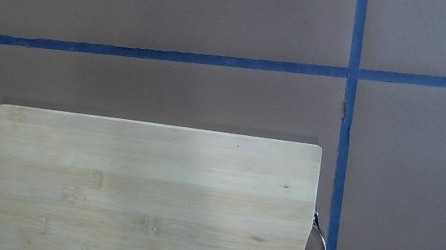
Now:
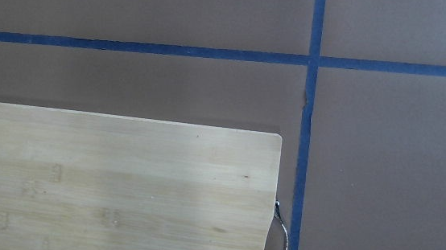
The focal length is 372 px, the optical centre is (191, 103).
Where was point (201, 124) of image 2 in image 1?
[240, 133]
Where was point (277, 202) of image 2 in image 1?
[316, 213]
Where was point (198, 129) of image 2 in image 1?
[238, 138]
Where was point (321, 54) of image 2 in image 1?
[361, 67]
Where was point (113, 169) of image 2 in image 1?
[153, 176]
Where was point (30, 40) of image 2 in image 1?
[71, 48]
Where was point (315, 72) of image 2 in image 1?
[354, 85]
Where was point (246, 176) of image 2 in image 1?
[286, 186]
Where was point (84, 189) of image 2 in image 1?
[123, 196]
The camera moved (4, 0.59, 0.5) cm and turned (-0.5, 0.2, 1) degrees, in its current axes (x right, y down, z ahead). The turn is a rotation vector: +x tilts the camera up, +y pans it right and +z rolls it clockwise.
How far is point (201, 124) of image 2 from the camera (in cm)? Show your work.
Same point in image 1: (240, 133)
Lens distortion: small
Without the rotation = (240, 133) rotated by (0.5, -0.2, -1) degrees = (239, 129)
Shift in x = 239 − 201 = 38 px
Pixels from centre = 239 − 191 = 48 px
Depth = (focal length × move right − pixels from centre × move ahead) ÷ shift = (372 × 4 − 48 × 0.5) ÷ 38 = (1488 − 24) ÷ 38 = 1464 ÷ 38 = 38.5 cm
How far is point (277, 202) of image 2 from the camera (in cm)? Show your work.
Same point in image 1: (316, 213)
Lens distortion: small
Without the rotation = (316, 213) rotated by (0.5, -0.2, -1) degrees = (316, 207)
Shift in x = 316 − 277 = 39 px
Pixels from centre = 316 − 191 = 125 px
Depth = (focal length × move right − pixels from centre × move ahead) ÷ shift = (372 × 4 − 125 × 0.5) ÷ 39 = (1488 − 62.5) ÷ 39 = 1425.5 ÷ 39 = 36.6 cm
